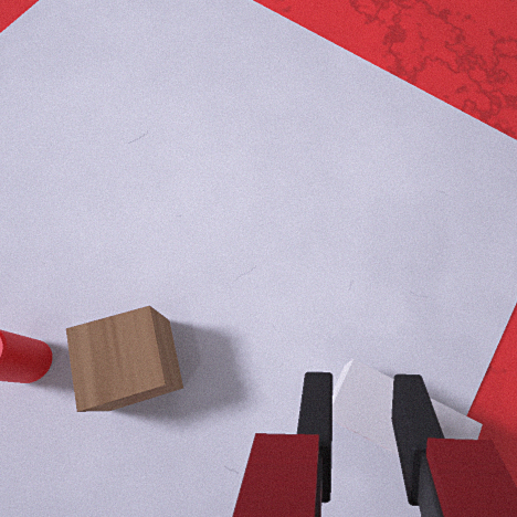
Q: Along the approach vector, what's the offset from the TCP to the cylinder (inches)?
A: To be level with the cylinder, the gripper must still advance 1.2 in.
Q: Which way is the cylinder, left or right of the gripper jaws?
A: Horizontally, the cylinder is offset from the gripper to the left.
Q: Would you say the block at x=123, y=360 is left or right of the gripper?
A: Horizontally, the block at x=123, y=360 is offset from the gripper to the left.
Q: If the gripper moves 6.7 in in the direction it points, is it still short of the surface at x=74, y=107, or not? Reply YES or NO.
A: NO
